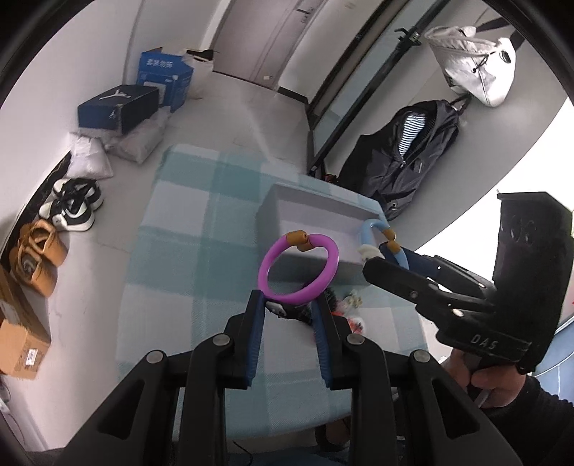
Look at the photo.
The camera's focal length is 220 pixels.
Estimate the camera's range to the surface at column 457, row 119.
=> About 39.5 centimeters.
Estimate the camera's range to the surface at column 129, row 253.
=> About 55.5 centimeters.
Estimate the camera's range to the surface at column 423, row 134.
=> About 44.8 centimeters.
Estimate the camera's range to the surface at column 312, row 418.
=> About 17.8 centimeters.
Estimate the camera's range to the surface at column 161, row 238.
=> About 21.3 centimeters.
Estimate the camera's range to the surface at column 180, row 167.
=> About 27.6 centimeters.
